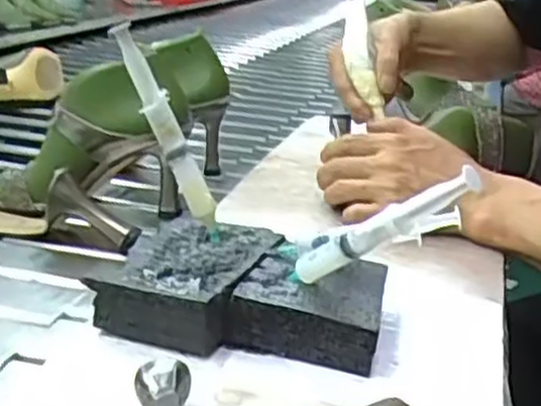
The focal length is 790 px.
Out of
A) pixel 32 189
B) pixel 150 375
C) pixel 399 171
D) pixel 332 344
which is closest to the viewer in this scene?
pixel 150 375

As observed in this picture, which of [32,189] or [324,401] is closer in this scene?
[324,401]

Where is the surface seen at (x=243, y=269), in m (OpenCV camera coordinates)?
(-0.017, 0.041, 0.492)

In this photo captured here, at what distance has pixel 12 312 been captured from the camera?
23.90 inches

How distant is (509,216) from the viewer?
628 millimetres

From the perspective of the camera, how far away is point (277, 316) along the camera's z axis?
45.5 cm

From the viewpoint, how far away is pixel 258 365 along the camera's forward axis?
1.481ft

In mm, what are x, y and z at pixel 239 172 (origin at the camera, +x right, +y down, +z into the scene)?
(-39, -39, 1010)

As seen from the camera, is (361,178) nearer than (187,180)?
No

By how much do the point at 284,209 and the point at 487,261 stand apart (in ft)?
0.608

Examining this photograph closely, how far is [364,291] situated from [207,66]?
48.4cm

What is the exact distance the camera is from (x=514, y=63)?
92.3cm

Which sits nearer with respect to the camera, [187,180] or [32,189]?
[187,180]

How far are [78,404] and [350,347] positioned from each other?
0.195 m

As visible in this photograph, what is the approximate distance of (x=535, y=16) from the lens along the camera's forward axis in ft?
3.022

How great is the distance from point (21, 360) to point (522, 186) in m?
0.406

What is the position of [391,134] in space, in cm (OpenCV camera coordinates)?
(10.4, -5.9, 67.9)

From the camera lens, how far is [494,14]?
0.895 m

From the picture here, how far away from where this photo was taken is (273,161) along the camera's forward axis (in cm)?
84.3

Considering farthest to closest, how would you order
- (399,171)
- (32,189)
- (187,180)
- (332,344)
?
(32,189) → (399,171) → (187,180) → (332,344)

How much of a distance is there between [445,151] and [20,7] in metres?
1.324

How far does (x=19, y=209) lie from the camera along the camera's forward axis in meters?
0.802

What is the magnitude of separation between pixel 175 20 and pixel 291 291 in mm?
1940
